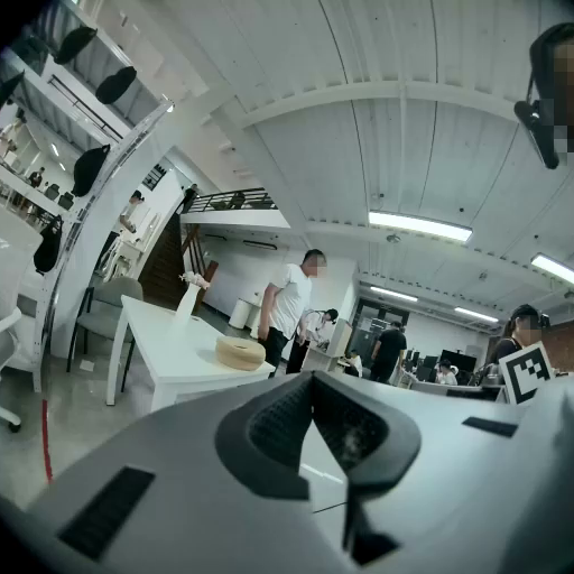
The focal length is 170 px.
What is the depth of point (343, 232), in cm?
273.9
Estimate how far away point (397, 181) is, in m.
1.603
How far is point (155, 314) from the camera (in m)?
0.725
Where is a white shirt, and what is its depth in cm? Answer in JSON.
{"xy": [292, 299], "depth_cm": 152.5}
